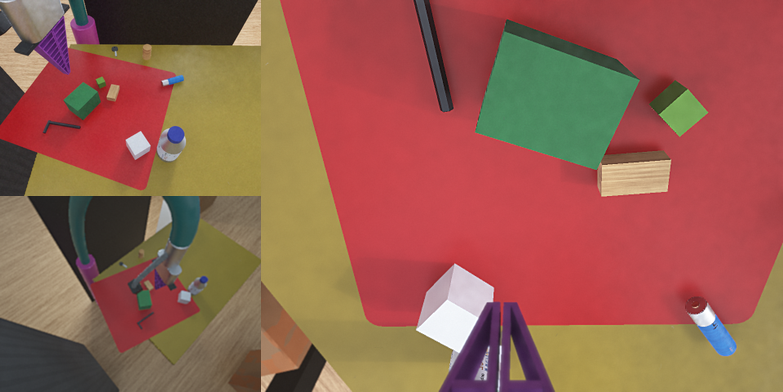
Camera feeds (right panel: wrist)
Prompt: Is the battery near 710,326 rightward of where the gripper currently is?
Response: yes

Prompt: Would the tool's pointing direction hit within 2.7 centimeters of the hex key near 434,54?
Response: no

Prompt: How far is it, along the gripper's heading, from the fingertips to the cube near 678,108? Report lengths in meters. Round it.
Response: 0.15 meters

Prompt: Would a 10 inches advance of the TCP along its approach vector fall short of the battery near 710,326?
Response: no

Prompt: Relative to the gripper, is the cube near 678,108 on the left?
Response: no

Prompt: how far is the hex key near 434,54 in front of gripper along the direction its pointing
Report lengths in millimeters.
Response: 167 millimeters

